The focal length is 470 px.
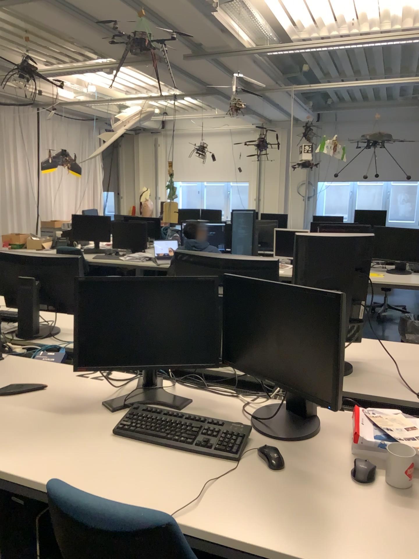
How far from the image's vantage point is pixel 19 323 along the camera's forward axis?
281 centimetres

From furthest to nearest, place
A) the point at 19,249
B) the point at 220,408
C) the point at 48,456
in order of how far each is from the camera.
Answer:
the point at 19,249, the point at 220,408, the point at 48,456

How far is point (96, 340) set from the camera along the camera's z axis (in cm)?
179

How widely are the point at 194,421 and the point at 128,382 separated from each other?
0.51m

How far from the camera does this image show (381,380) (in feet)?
6.84

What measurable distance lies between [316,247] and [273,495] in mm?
1181

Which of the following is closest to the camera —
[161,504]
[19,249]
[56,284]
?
[161,504]

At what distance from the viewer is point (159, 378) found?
210cm

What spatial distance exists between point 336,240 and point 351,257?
11 centimetres

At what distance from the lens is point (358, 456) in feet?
4.68

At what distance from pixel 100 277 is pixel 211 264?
2.12 ft

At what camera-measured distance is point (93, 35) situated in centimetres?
376

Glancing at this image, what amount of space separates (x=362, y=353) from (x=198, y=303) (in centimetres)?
106

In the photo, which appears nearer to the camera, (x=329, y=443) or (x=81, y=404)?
(x=329, y=443)

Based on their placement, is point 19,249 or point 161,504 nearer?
point 161,504

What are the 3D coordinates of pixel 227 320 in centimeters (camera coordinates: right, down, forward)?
(7, 18, 180)

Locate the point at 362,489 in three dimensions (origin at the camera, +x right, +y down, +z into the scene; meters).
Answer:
(0.43, 0.60, 1.30)

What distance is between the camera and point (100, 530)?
103 cm

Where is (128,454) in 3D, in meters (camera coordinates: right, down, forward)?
(-0.25, 0.57, 1.47)

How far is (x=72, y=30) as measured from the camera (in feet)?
12.0

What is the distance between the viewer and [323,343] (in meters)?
1.44

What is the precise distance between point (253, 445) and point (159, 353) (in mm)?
494

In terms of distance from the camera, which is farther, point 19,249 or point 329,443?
point 19,249
